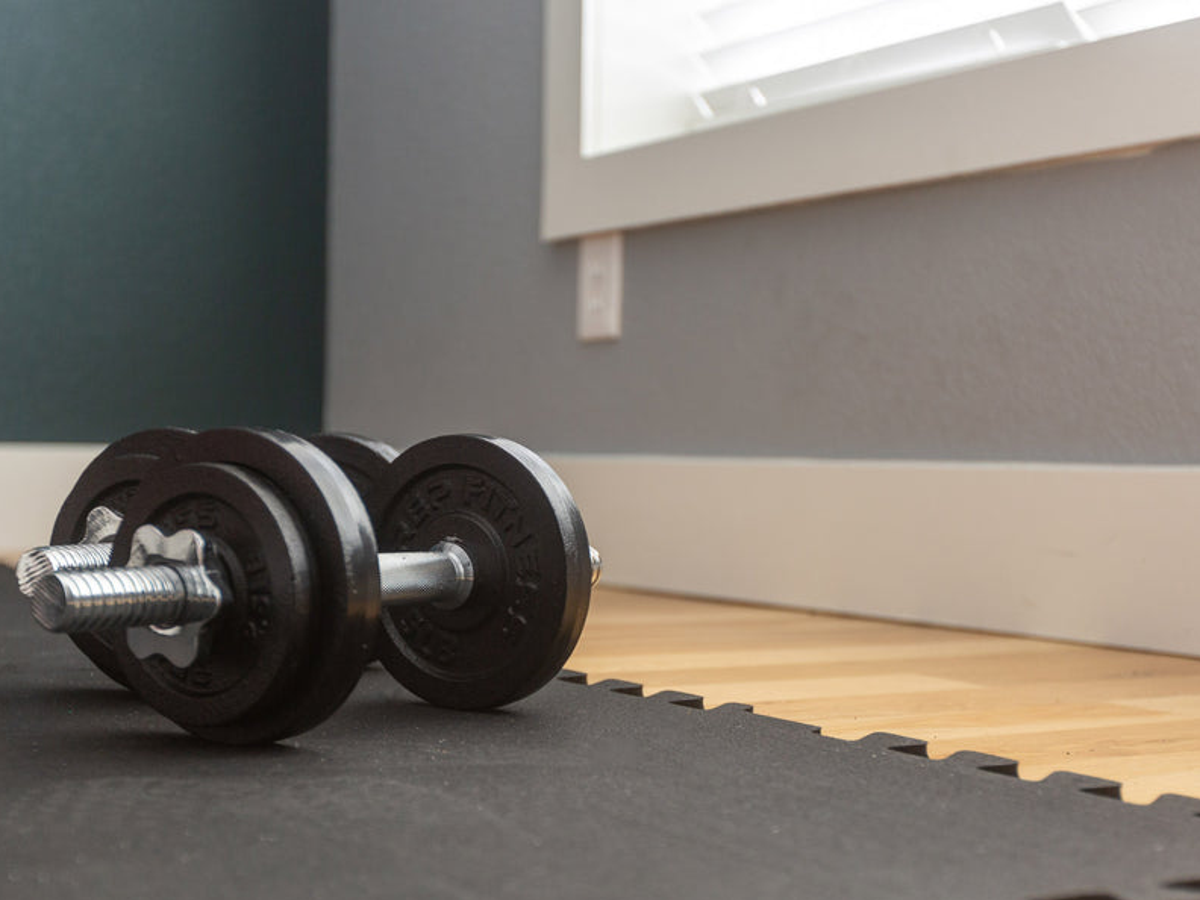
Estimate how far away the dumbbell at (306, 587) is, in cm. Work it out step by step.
Opposite edges: (18, 576), (598, 576)
Actual span ≈ 31.3 cm
Span in pixels = 598 − 18 = 580 px
Focal length ≈ 1580 px
Depth = focal length × actual span / span in pixels = 1580 × 31.3 / 580 = 85.3 cm
